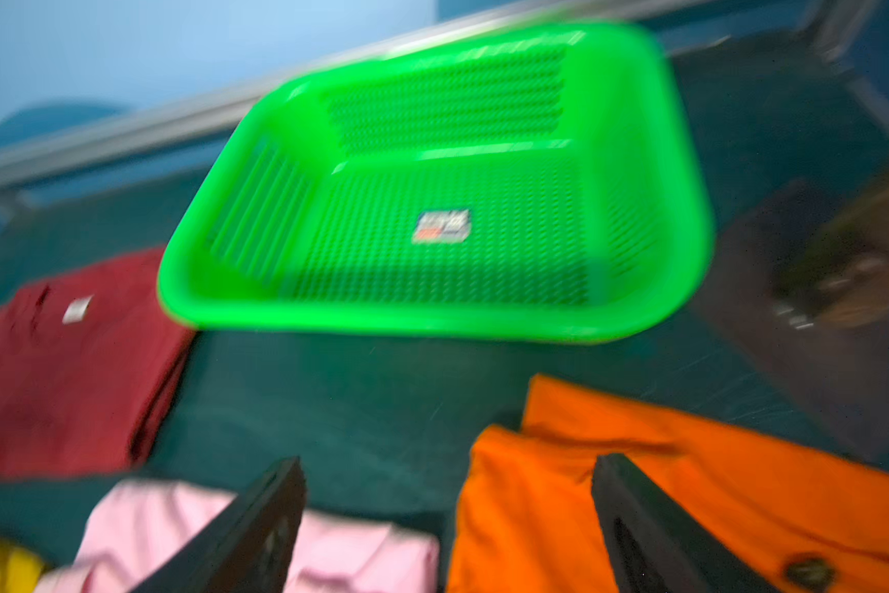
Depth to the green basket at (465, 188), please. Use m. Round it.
It's roughly 0.38 m from the lens.
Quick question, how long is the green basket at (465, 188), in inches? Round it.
16 in.
